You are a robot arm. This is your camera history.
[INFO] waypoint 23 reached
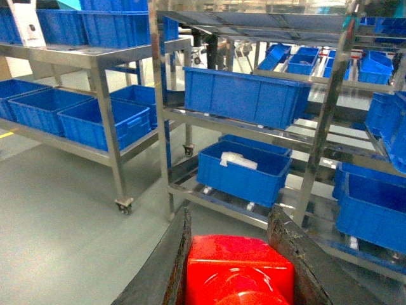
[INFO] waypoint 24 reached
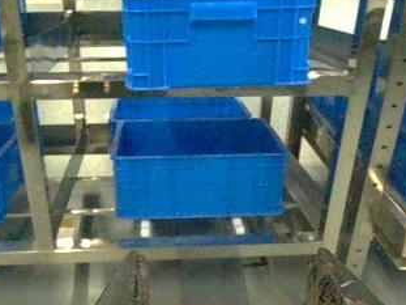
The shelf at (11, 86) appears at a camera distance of ninety-five centimetres.
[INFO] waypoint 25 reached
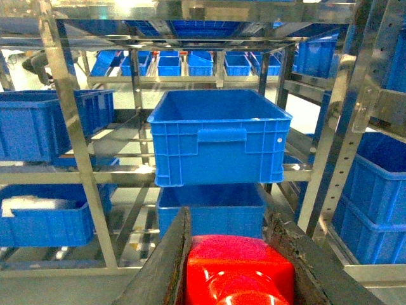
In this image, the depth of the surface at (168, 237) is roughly seven centimetres.
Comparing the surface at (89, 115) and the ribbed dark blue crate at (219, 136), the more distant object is the surface at (89, 115).
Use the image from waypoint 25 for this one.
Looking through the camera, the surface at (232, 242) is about nine centimetres away.
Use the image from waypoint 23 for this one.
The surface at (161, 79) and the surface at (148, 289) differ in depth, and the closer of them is the surface at (148, 289).
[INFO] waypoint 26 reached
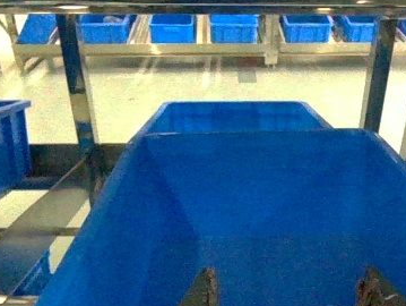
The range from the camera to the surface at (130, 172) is fifty-four centimetres.
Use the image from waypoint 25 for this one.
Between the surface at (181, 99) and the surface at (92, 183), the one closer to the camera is the surface at (92, 183).
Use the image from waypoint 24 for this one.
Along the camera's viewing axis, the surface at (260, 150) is one hundred forty-seven centimetres out.
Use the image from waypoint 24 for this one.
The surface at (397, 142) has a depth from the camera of one hundred twenty-nine centimetres.
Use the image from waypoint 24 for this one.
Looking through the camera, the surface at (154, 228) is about one hundred thirty-three centimetres away.
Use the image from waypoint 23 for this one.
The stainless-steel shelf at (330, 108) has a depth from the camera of seventy-eight centimetres.
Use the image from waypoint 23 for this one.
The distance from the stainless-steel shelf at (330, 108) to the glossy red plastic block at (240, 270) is eighty-two centimetres.
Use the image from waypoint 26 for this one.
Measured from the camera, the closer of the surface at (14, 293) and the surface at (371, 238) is the surface at (371, 238).
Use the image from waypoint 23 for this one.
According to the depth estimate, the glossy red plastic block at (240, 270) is seven centimetres from the camera.
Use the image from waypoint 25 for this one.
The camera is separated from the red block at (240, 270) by seven centimetres.
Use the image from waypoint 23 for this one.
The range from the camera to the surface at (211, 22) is one hundred four centimetres.
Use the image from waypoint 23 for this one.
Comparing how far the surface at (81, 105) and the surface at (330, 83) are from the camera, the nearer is the surface at (330, 83).
